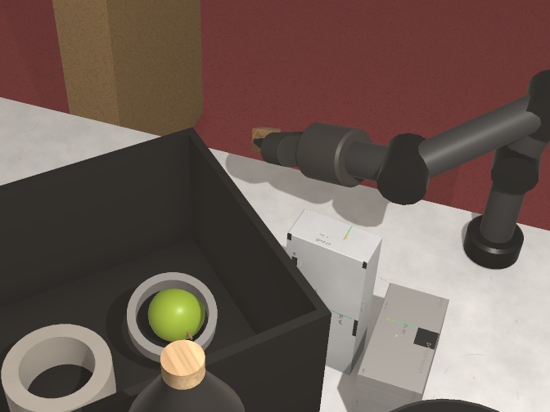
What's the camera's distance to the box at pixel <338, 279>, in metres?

0.891 m

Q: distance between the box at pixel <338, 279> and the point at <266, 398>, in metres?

0.135 m

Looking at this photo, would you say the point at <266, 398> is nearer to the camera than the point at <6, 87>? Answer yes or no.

yes

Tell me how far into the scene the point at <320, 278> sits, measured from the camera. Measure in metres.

0.902 m

